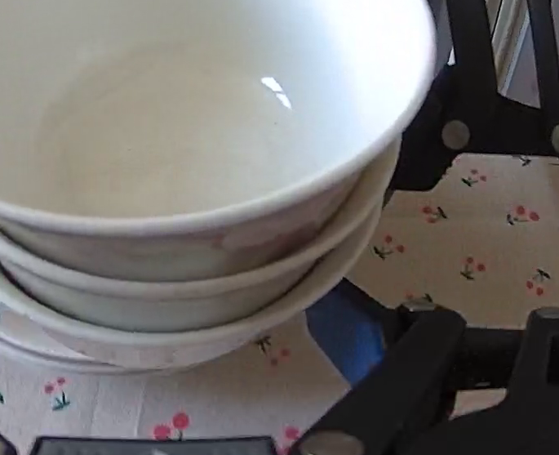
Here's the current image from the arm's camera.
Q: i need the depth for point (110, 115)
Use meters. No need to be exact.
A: Around 0.14 m.
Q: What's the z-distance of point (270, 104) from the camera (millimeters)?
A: Around 144 mm.
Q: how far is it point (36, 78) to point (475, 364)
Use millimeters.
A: Around 113 mm.
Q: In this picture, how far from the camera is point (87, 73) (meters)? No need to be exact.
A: Around 0.14 m.
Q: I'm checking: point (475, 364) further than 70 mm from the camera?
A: Yes.
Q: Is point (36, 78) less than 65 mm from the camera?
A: No.
